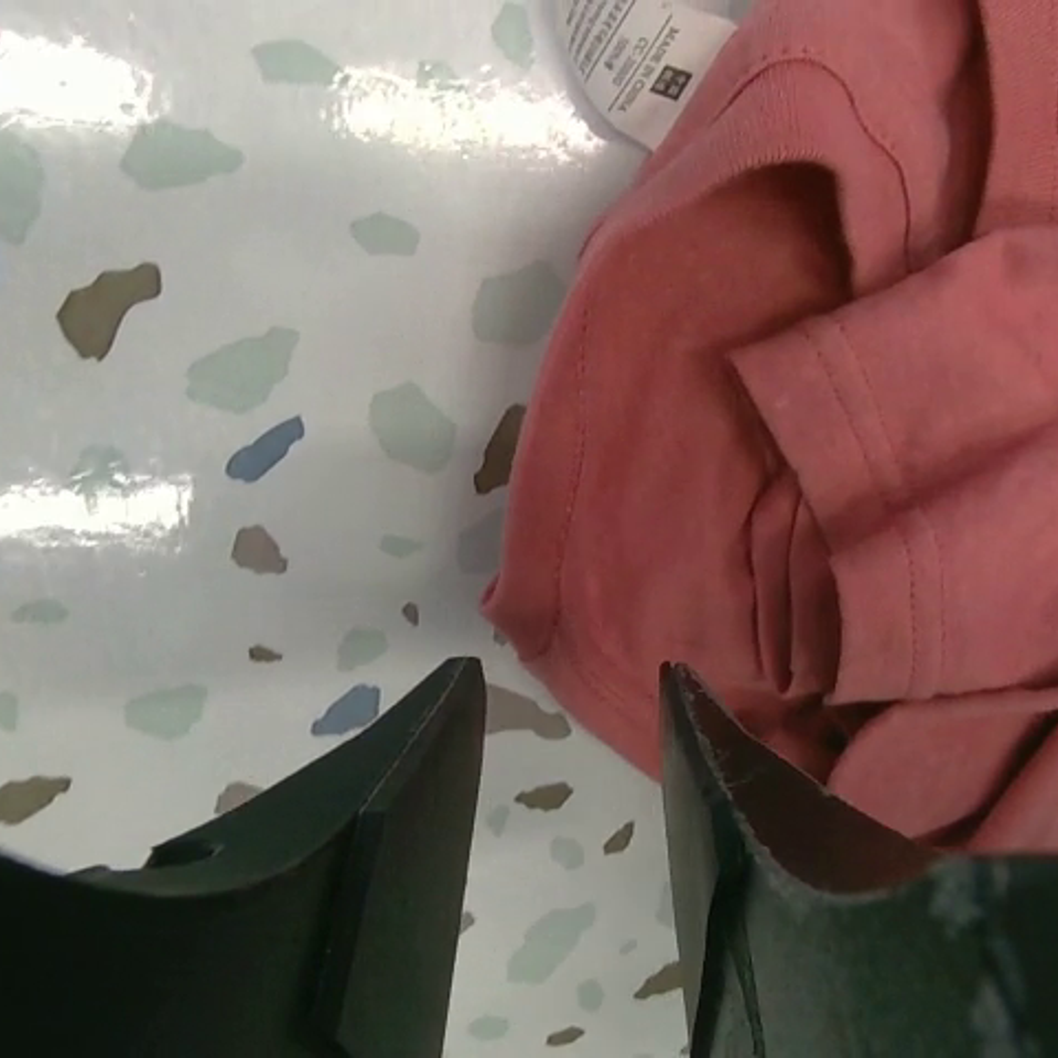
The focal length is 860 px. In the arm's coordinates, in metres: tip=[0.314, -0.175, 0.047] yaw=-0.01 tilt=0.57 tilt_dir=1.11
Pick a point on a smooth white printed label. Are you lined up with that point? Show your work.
Smooth white printed label: at (633, 56)
Spot straight below the gripper: (539, 622)
Offset right in the picture ≈ 0.018 m
Offset up in the picture ≈ 0.101 m
Picture right, in the arm's axes = (cos(yaw), sin(yaw)) = (cos(-0.01), sin(-0.01)) = (1.000, -0.010)
Picture up, in the arm's axes = (-sin(yaw), cos(yaw)) = (0.010, 1.000)
Move = offset right × picture right + offset up × picture up = 0.018 × (1.000, -0.010) + 0.101 × (0.010, 1.000) = (0.019, 0.101) m
Goal = tip + move = (0.314, -0.175) + (0.019, 0.101) = (0.333, -0.074) m
Length of the move = √(0.019² + 0.101²) = 0.103 m
Lined up (within 0.02 m)? 0.103 ≥ 0.02, so no
